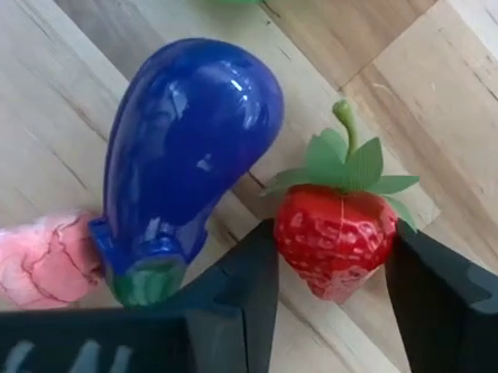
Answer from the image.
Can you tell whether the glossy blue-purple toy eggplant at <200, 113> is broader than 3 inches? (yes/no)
no
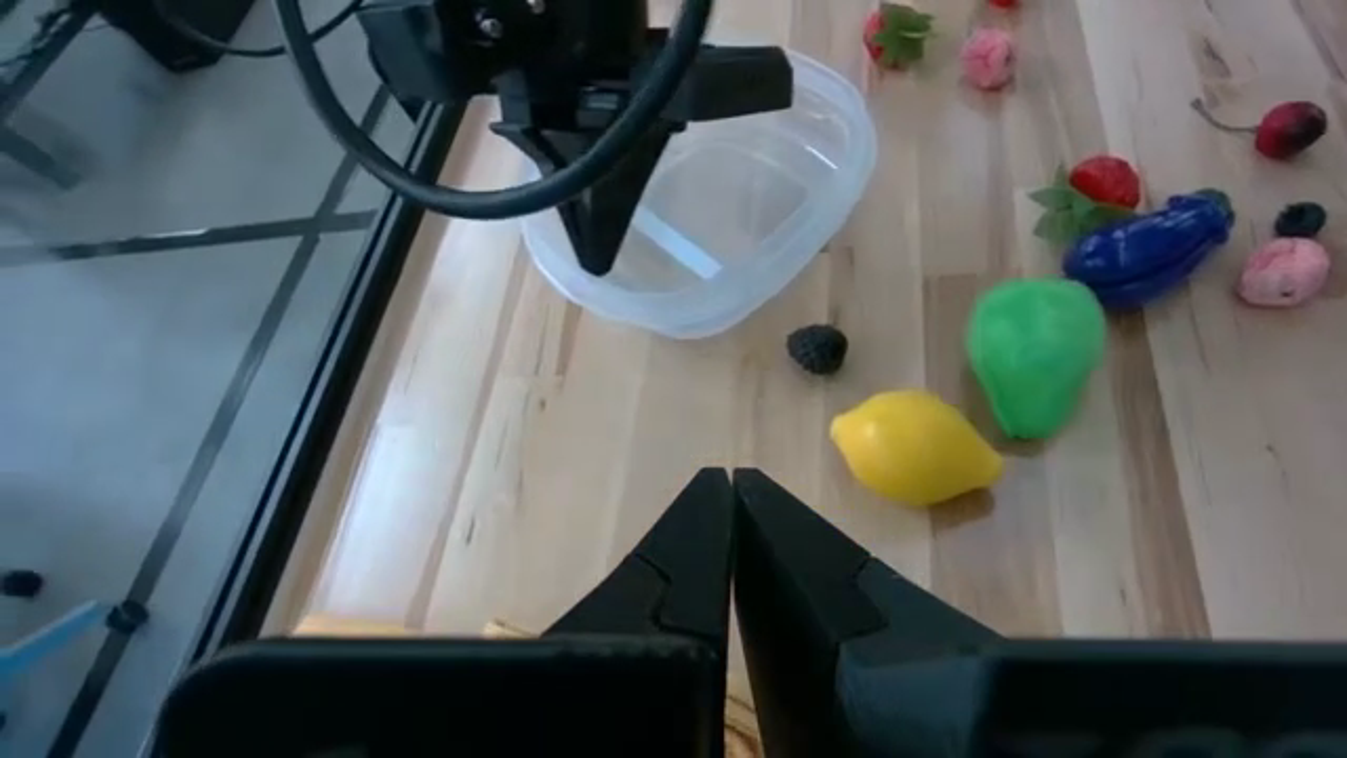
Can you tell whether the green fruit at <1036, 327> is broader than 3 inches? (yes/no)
no
